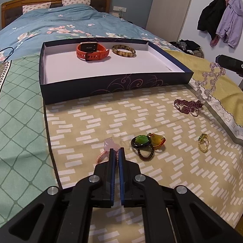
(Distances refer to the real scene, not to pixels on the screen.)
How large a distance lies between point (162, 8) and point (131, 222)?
2723 mm

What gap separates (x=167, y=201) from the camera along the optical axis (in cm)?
6.7

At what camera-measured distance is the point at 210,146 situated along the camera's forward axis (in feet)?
0.55

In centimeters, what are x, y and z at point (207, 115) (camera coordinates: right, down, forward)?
(16.4, -1.1, 21.7)

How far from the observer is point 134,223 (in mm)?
91

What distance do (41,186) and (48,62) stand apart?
236 mm

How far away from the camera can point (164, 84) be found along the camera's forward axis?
24.1 centimetres

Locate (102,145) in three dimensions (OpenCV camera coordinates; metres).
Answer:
(-0.020, 0.025, 0.139)

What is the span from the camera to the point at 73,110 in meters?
0.16

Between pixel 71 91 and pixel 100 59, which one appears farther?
pixel 100 59

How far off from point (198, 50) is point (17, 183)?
78.60 inches

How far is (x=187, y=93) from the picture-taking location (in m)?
0.25

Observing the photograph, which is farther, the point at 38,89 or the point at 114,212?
the point at 38,89

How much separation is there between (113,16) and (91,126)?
5.929 feet

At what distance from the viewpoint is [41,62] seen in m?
0.18

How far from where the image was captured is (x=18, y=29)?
23.27 inches

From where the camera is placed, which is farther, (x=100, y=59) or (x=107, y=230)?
(x=100, y=59)
